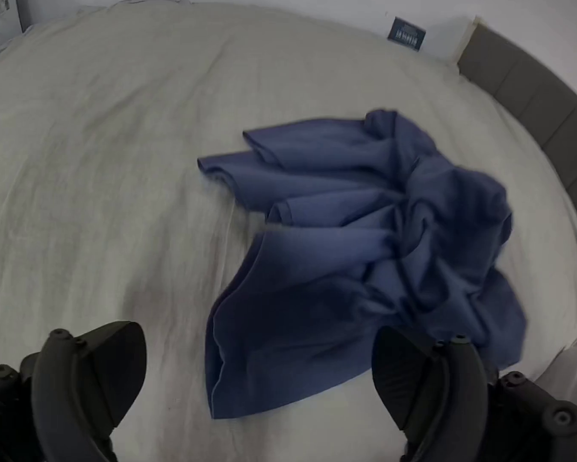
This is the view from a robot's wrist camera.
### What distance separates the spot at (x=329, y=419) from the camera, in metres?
I'd say 0.125 m.

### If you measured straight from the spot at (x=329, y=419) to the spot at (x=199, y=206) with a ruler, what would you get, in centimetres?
Best guess: 17.2 cm.

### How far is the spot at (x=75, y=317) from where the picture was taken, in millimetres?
106 mm.

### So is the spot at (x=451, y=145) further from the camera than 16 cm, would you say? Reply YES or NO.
YES

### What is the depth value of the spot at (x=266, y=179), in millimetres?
Roughly 178 mm.

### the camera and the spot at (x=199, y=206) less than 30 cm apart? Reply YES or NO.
YES

